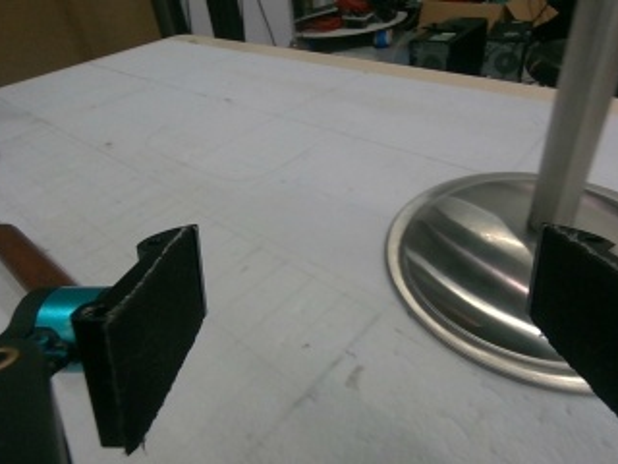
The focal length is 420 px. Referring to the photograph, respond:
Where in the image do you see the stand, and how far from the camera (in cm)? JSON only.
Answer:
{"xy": [481, 261], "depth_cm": 19.2}

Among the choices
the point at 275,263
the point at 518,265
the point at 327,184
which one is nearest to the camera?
the point at 518,265

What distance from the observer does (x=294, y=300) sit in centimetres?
19.5

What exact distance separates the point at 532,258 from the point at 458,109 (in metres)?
0.19

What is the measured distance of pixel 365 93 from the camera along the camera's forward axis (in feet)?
1.28

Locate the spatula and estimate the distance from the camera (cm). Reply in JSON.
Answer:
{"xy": [26, 256], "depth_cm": 21.5}

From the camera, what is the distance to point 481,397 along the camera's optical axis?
147 mm

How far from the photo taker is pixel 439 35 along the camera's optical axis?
5.338 ft

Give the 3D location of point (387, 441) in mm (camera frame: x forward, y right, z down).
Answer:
(139, 26, 70)

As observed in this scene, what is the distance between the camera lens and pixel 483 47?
67.75 inches

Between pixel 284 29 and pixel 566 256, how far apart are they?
101.85 inches

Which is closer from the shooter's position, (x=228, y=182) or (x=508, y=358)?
(x=508, y=358)

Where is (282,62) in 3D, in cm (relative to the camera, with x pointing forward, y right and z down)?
(49.7, -3.0, -20.0)

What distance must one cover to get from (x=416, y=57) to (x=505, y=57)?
0.34 meters

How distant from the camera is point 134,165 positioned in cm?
32.6

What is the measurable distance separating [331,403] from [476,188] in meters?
0.15

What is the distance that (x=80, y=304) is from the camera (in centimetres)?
6.9

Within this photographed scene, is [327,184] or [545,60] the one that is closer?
[327,184]

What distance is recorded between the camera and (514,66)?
1587 mm
